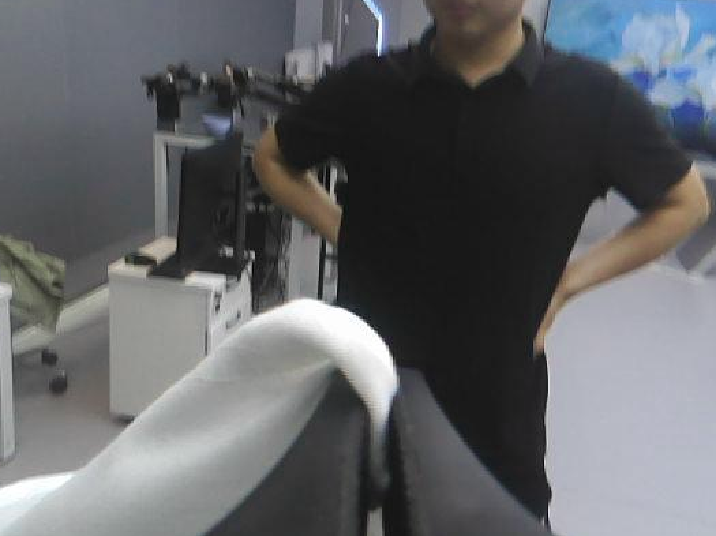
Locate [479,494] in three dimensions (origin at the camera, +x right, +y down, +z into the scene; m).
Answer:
(0.014, 0.026, 0.080)

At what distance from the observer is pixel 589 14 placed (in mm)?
4687

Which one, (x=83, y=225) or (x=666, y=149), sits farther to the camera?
(x=83, y=225)

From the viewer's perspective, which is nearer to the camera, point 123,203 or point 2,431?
point 2,431

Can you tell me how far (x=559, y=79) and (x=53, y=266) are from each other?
2.575 m

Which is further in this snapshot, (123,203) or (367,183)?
(123,203)

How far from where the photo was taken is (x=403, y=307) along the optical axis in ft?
3.500

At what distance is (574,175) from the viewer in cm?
96.9

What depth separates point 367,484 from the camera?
4.03 inches

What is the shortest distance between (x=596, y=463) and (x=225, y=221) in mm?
1736

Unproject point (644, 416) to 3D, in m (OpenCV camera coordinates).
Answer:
(1.249, 0.647, 2.971)

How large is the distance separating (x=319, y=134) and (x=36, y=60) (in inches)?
104.72

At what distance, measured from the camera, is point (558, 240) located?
1012 mm

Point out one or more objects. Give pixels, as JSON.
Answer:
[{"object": "T-shirt", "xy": [235, 419]}]

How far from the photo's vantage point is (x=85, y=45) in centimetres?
347.1

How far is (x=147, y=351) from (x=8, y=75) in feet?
4.697

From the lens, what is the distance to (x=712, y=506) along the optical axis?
7.985ft

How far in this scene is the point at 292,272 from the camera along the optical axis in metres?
3.446
